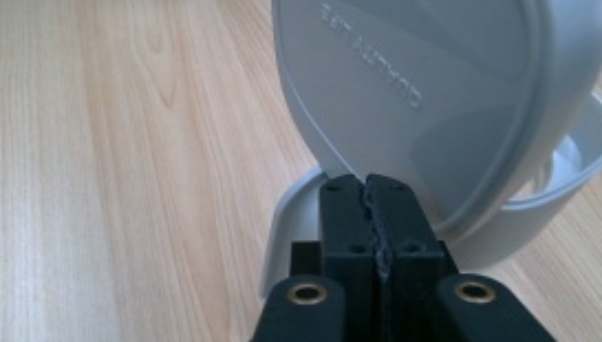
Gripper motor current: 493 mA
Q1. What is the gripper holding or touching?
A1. A grey lid with raised lettering

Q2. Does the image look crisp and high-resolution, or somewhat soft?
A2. The image looks somewhat soft, without crisp fine detail.

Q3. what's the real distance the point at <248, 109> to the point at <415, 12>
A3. 20.3 centimetres

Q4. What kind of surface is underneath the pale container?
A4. The container is on a light wood-grain surface.

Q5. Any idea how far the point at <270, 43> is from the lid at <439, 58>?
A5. 24.7 centimetres

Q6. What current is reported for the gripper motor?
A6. The gripper motor current is reported as 493 mA.

